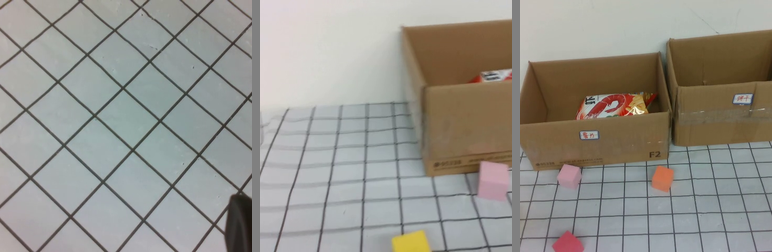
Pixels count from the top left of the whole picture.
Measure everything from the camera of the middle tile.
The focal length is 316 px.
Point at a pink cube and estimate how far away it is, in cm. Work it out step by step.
Position in the image: (492, 180)
Endpoints: (490, 199), (495, 162)
Apparent size = sqrt((495 - 490)**2 + (199 - 162)**2) = 37 px
Actual size ~ 4.9 cm
Distance from the camera = focal length * actual size / apparent size = 316 * 4.9 / 37 = 41.8 cm
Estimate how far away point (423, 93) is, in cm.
36.8
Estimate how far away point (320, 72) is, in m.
0.560
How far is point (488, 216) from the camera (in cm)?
40.3
